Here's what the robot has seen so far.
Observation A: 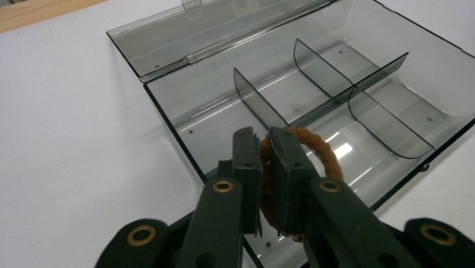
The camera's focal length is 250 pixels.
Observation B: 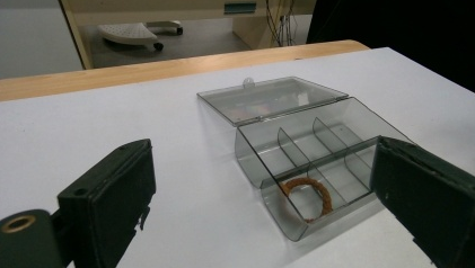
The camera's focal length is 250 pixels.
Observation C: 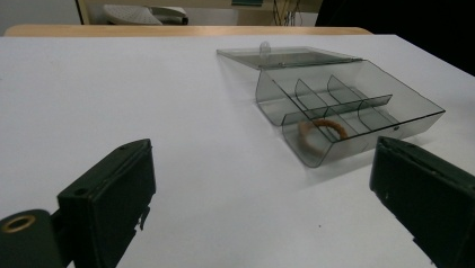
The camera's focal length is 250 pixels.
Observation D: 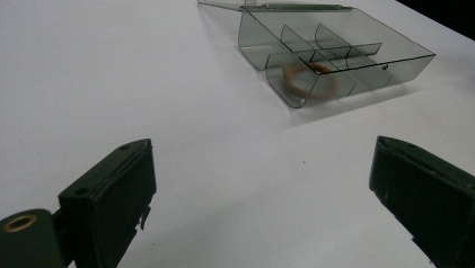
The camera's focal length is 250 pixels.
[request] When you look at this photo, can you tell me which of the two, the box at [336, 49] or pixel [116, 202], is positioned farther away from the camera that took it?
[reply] The box at [336, 49]
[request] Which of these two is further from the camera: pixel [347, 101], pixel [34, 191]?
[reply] Pixel [347, 101]
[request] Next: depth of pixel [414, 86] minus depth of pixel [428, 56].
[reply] Approximately 0.047 metres
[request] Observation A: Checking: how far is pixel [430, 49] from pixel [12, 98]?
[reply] Approximately 0.312 metres
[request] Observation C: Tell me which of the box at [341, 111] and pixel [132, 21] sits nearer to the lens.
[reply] The box at [341, 111]
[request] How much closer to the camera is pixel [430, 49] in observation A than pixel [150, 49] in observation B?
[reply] 1.579 metres
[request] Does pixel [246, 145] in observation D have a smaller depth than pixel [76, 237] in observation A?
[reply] No
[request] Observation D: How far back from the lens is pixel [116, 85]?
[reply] Approximately 0.200 metres
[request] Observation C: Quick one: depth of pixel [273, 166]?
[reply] Approximately 0.229 metres
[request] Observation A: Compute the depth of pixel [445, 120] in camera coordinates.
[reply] Approximately 0.179 metres
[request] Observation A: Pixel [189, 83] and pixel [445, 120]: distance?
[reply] Approximately 0.187 metres
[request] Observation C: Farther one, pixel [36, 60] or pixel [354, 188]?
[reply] Pixel [36, 60]
